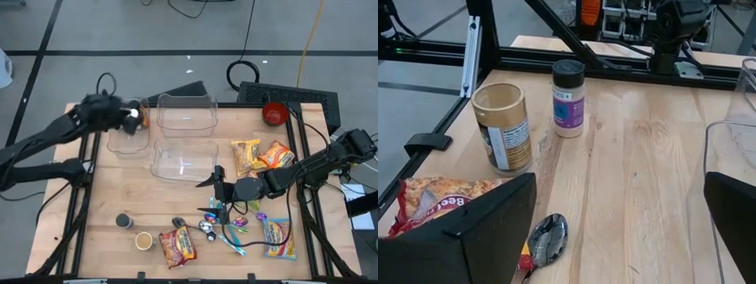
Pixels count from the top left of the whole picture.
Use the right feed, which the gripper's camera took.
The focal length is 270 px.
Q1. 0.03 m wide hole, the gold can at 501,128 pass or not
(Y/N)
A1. N

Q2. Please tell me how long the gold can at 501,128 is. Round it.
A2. 0.11 m

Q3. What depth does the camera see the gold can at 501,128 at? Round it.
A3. 0.30 m

